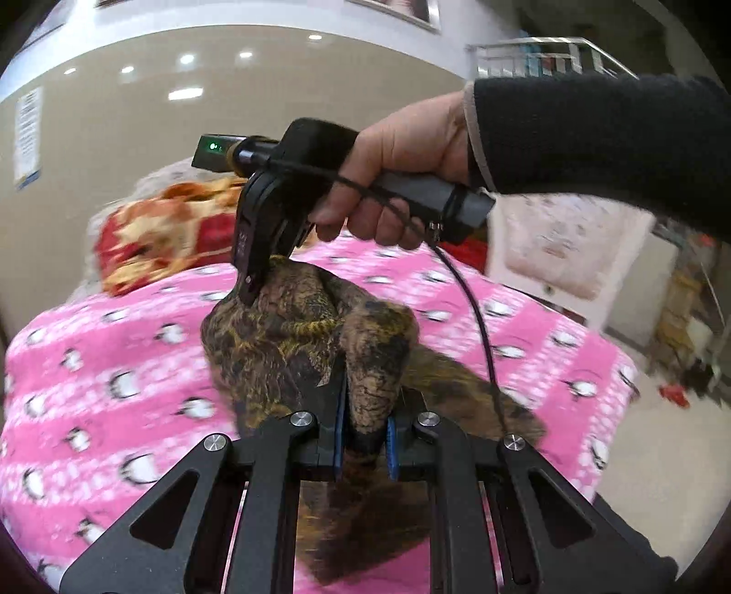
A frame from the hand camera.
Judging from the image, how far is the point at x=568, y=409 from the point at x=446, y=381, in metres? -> My estimate is 0.19 metres.
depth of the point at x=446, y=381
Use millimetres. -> Its depth is about 283 millimetres.
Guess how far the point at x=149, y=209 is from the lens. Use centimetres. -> The point at x=149, y=209 sits about 63 centimetres away.
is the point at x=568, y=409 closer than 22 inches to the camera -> yes
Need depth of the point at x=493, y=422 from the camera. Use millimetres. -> Around 231 millimetres.
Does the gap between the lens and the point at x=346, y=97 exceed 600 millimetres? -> yes
